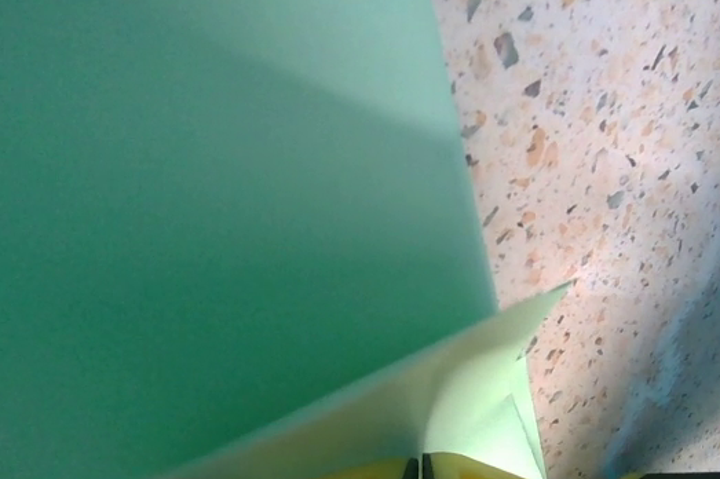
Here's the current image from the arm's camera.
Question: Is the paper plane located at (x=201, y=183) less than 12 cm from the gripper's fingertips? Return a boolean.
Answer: True

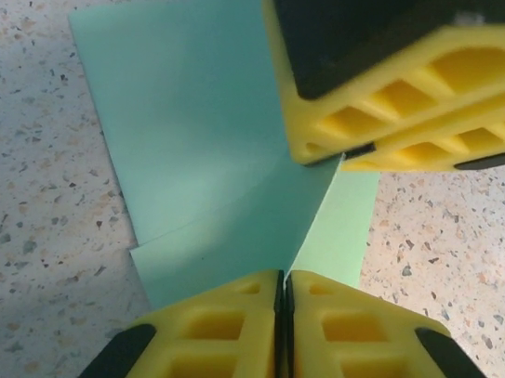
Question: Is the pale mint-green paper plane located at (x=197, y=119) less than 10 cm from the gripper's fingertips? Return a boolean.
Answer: True

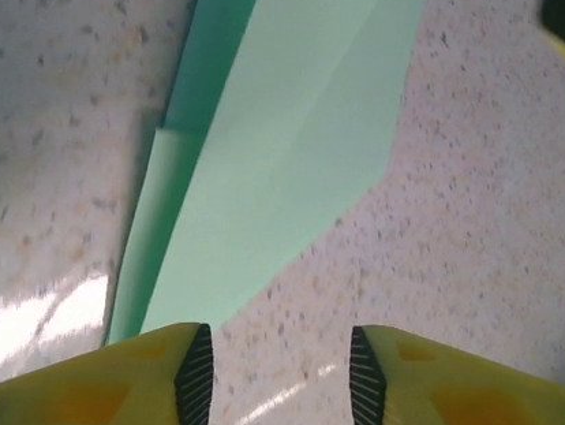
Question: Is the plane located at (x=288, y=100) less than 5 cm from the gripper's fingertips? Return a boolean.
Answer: False

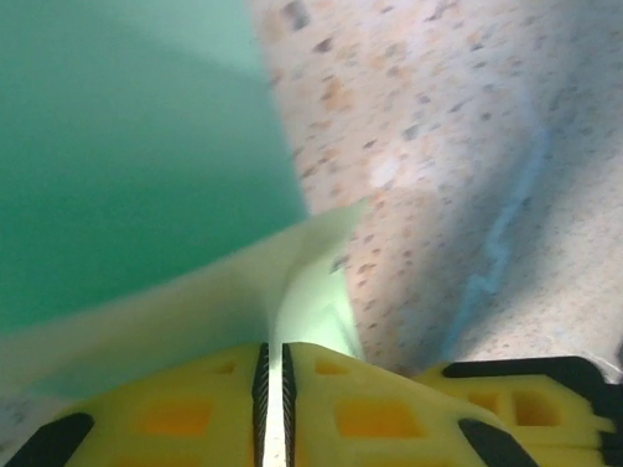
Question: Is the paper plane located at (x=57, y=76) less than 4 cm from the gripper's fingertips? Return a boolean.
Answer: False

